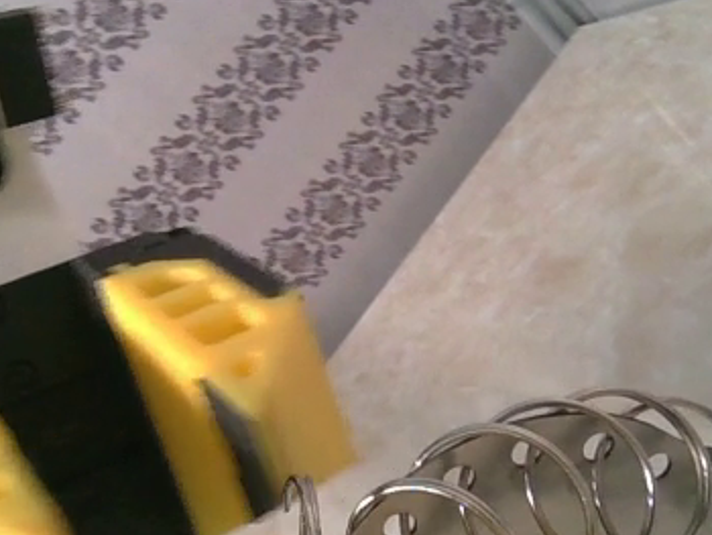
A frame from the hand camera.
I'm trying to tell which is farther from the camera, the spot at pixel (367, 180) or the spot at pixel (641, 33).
spot at pixel (367, 180)

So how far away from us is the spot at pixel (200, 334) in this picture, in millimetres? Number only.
133

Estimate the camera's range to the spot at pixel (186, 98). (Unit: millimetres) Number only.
718

